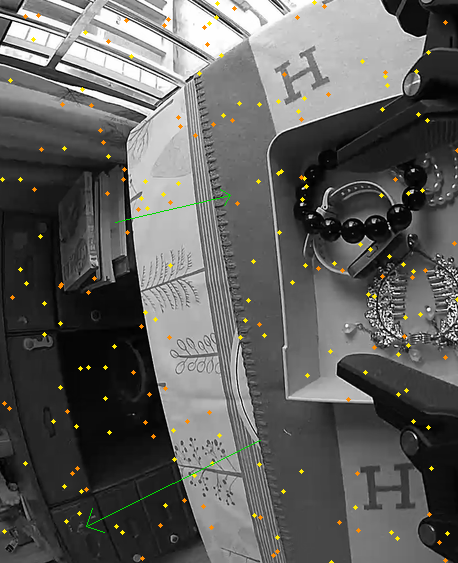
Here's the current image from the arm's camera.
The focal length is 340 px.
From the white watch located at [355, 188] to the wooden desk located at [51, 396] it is 91.0 centimeters.
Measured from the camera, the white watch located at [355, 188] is 21.3 centimeters away.
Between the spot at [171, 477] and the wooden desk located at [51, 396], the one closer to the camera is the wooden desk located at [51, 396].
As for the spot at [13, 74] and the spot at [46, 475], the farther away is the spot at [46, 475].
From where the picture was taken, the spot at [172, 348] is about 35.6 centimeters away.
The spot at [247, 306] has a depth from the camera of 28.7 centimeters.
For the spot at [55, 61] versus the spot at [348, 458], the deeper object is the spot at [55, 61].
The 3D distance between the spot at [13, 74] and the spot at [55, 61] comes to 28.2 centimeters.
